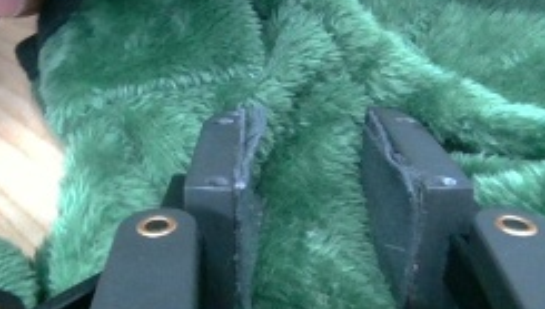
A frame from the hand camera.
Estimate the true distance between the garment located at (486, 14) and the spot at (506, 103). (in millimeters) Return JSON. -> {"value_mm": 38}
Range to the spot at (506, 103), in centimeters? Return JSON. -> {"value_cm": 8.9}
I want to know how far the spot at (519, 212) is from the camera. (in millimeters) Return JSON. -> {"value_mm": 70}
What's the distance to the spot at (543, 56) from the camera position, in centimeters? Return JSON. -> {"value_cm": 9.9}
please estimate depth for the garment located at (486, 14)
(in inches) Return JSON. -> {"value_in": 4.6}
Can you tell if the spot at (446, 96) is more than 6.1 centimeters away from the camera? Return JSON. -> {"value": true}
